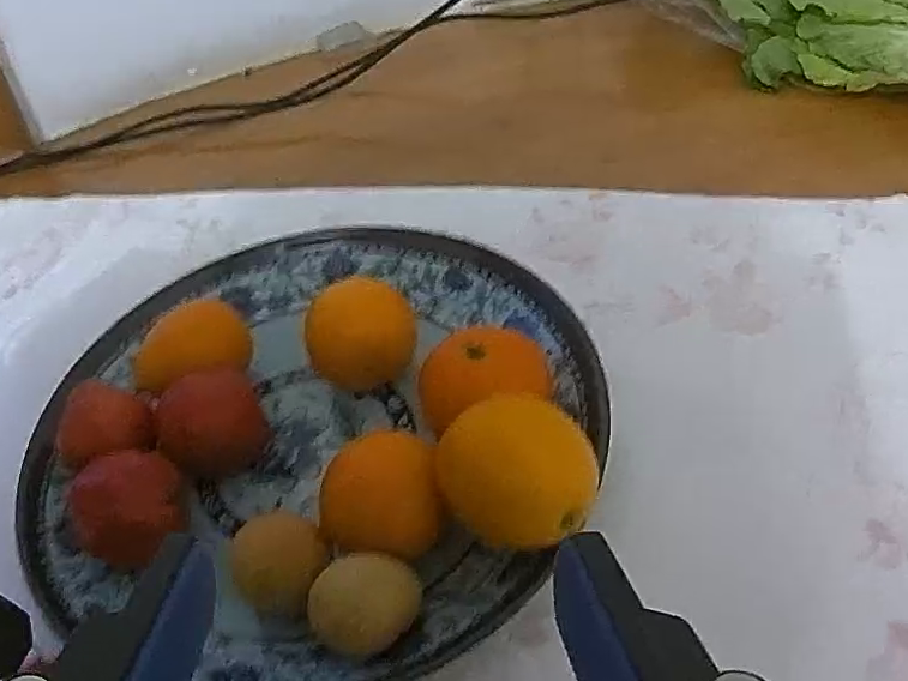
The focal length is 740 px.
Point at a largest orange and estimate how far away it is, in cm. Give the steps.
Location: (513, 470)
Edges: (454, 518), (580, 428)
Span in the image = √((580 − 454)² + (518 − 428)²) = 155 px
True span ≈ 3.4 cm
Distance = focal length × true span / span in the image = 740 × 3.4 / 155 = 16.2 cm
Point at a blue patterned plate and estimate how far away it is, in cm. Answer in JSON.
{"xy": [513, 285], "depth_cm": 23.2}
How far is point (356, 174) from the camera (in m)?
0.35
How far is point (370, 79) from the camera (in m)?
0.44
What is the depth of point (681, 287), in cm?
24.3
